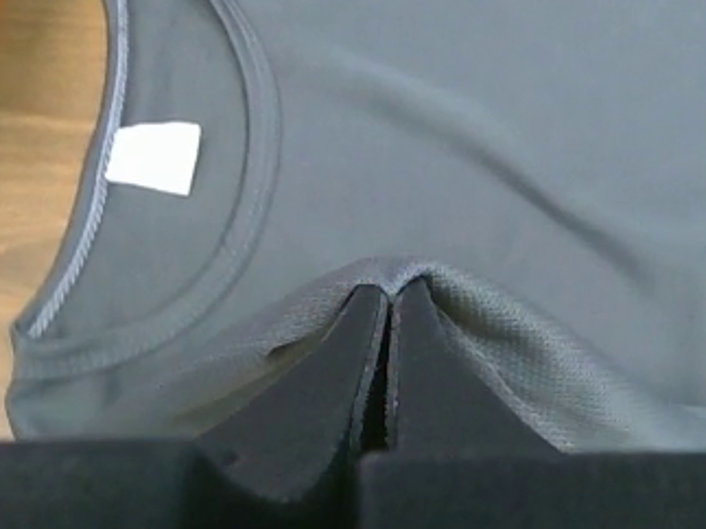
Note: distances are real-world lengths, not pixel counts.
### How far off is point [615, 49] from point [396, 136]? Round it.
Approx. 4 inches.

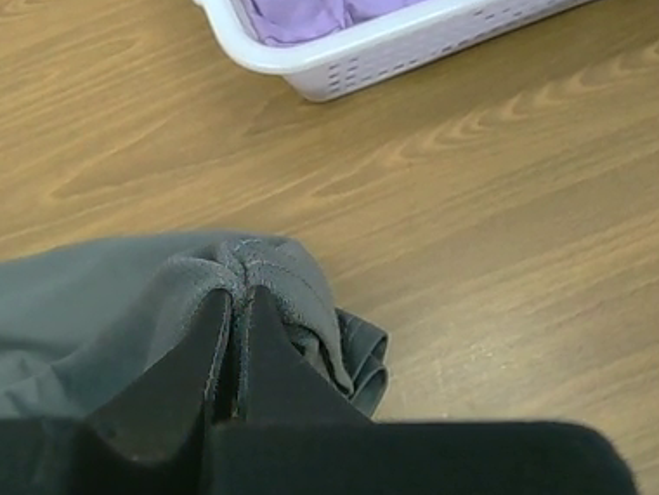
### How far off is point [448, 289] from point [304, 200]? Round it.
Approx. 4 inches.

